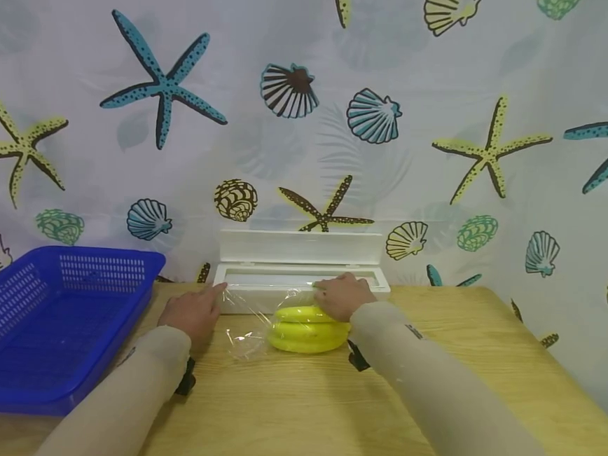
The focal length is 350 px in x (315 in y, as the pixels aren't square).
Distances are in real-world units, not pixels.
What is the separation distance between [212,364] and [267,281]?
202mm

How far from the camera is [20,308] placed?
621mm

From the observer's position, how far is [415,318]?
0.75 m

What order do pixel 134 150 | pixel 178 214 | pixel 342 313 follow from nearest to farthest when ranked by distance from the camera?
1. pixel 342 313
2. pixel 134 150
3. pixel 178 214

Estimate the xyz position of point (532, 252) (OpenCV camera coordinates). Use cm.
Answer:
(43.0, 5.2, 67.2)

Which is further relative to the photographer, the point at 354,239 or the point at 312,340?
the point at 354,239

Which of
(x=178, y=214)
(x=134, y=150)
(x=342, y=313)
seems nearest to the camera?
(x=342, y=313)

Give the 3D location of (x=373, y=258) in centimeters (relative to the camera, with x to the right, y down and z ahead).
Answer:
(14.7, 7.1, 74.6)

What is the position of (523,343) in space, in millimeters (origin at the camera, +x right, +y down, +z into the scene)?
(416, 243, 676)

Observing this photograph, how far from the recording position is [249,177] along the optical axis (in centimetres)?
64.8

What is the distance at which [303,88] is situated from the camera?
56.4 cm

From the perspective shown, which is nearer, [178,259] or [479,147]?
[479,147]

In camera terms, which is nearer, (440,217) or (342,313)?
(342,313)

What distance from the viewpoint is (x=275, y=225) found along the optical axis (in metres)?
0.70

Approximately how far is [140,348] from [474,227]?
66.5cm

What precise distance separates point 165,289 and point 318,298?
0.34 metres

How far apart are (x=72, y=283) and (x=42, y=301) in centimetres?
5.8

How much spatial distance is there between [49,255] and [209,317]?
1.223 feet

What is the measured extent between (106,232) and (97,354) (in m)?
0.31

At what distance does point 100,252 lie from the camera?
2.268ft

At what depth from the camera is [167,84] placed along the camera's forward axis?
1.795 feet

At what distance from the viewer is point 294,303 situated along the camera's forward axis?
0.63 m

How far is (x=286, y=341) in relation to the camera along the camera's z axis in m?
0.59
